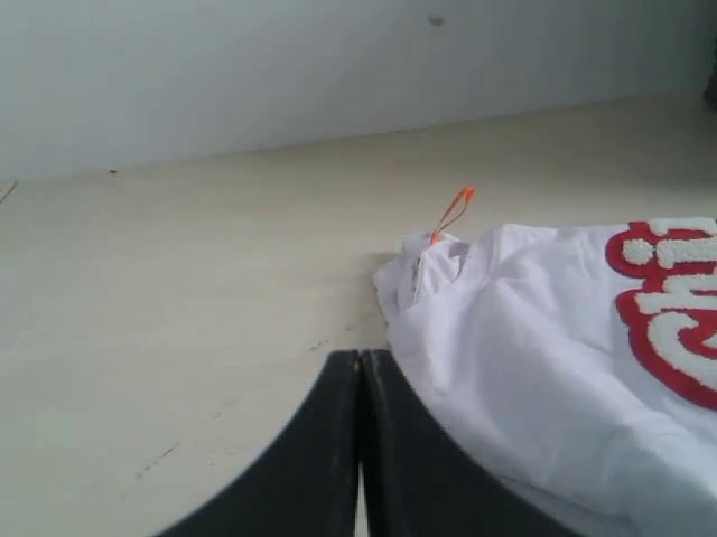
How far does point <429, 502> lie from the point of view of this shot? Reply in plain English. Looking through the camera, point <429, 502> is about 0.065 m away.
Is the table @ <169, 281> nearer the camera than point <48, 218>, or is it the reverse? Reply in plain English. Between the table @ <169, 281> and point <48, 218>, the one that comes first in depth is the table @ <169, 281>.
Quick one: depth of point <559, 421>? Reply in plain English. As far as I can tell, point <559, 421> is 0.249 m from the camera.
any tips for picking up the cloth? Pinch a raised fold of the fabric and lift slowly, since it's soft and will droop.
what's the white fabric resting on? It's lying on a plain, pale tabletop-like surface.
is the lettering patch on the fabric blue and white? No, the patch is red and white.
